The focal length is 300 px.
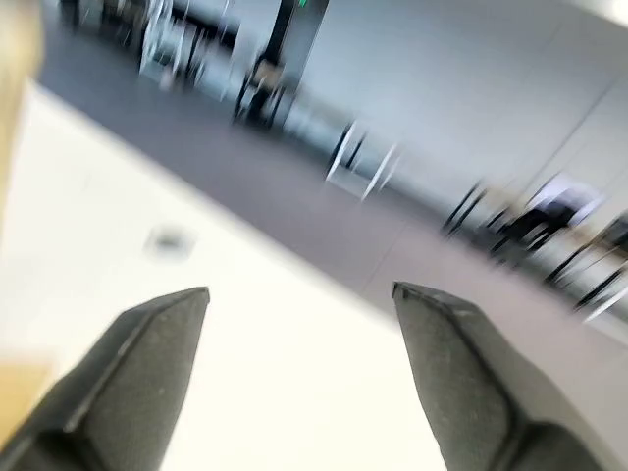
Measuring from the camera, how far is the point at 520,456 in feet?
0.18

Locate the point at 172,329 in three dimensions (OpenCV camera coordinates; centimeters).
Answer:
(-3.6, 1.9, 7.8)

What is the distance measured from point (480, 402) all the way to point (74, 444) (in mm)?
73

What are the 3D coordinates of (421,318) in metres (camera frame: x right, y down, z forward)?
(0.031, 0.017, 0.083)

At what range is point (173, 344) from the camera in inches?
3.08

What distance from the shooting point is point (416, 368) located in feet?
0.28

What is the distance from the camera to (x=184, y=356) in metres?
0.09

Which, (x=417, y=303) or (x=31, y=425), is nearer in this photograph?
(x=31, y=425)

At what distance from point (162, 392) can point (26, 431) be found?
30 millimetres

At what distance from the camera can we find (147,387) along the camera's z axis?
6.7 cm

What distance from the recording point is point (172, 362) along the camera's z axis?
7.7 centimetres

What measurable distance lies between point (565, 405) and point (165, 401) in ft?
0.28

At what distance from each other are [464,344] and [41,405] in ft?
0.26

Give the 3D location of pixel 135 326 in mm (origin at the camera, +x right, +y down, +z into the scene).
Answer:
(-39, 15, 66)

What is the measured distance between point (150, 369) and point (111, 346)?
0.42 inches

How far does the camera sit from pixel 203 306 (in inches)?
3.89

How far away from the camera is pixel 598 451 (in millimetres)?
45

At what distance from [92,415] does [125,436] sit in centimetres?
1.2

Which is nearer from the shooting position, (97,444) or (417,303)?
(97,444)

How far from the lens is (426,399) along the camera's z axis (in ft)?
0.26
